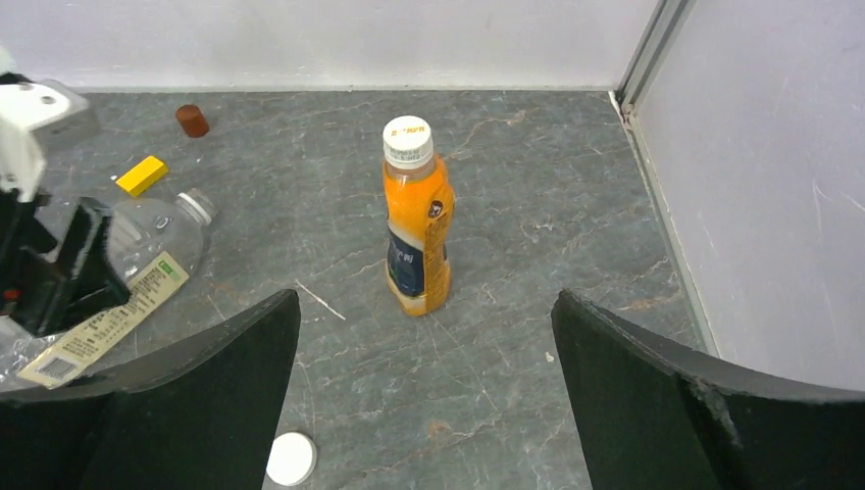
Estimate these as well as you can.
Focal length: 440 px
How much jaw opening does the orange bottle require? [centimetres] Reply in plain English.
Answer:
The orange bottle is approximately 4.5 centimetres in width.
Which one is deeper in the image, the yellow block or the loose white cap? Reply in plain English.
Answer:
Of the loose white cap and the yellow block, the one with the larger depth is the yellow block.
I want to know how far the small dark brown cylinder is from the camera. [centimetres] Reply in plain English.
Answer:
The depth of the small dark brown cylinder is 53.7 centimetres.
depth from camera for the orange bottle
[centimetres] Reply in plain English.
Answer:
The orange bottle sits 30.3 centimetres from the camera.
